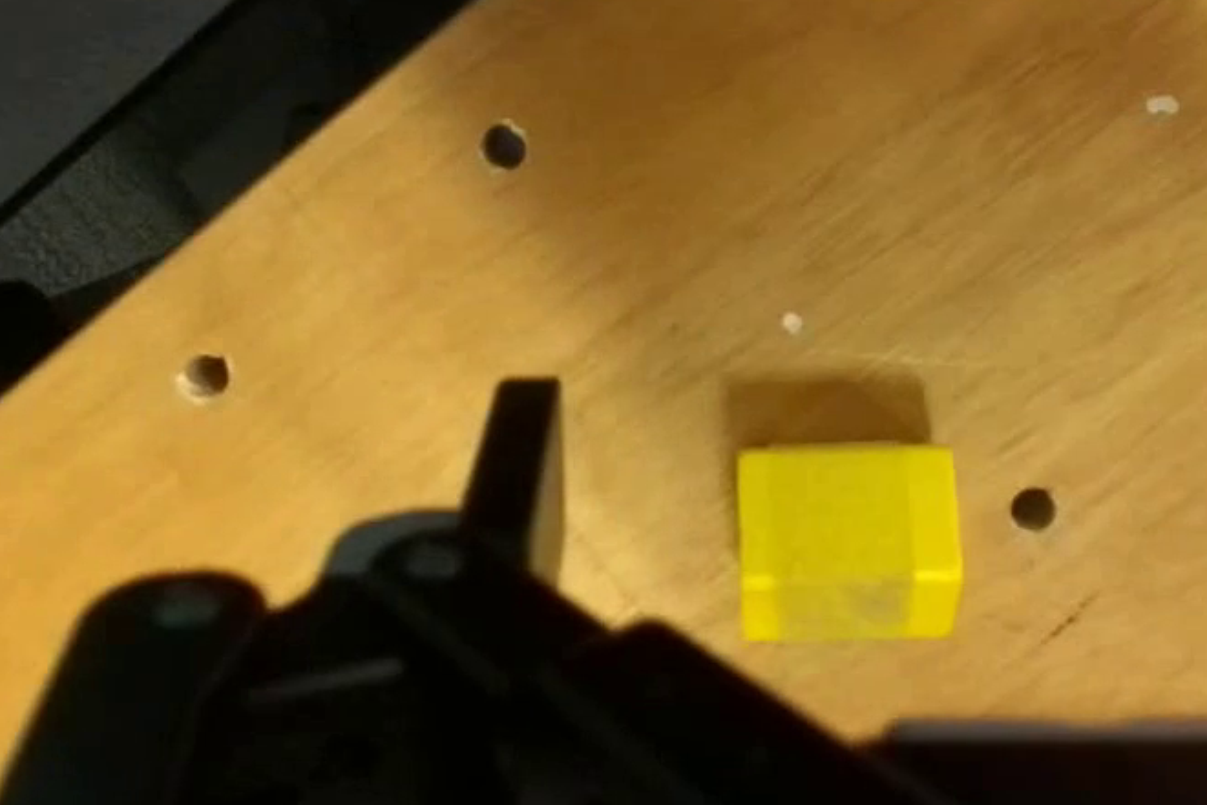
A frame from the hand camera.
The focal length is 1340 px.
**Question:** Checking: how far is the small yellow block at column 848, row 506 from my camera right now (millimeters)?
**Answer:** Around 246 millimeters.

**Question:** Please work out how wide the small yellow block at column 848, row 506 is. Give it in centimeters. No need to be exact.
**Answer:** Around 4 centimeters.

